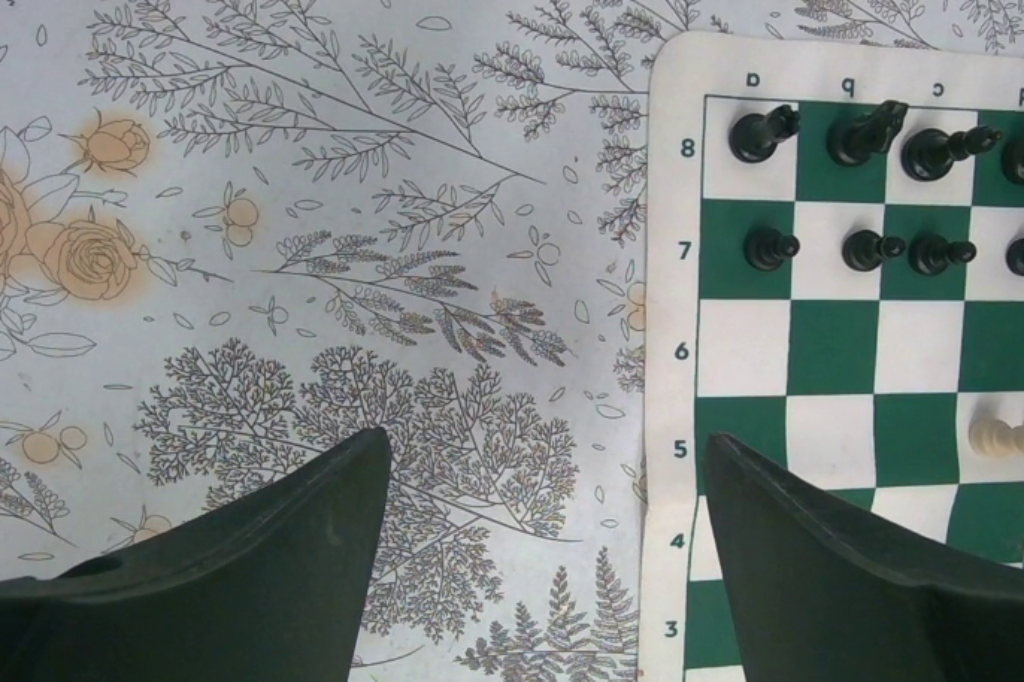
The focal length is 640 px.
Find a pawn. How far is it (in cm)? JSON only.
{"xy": [869, 246], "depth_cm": 24.1}
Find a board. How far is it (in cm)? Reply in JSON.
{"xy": [842, 364], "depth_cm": 25.0}
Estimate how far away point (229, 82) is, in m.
0.214
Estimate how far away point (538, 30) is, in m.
0.224
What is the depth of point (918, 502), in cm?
26.0
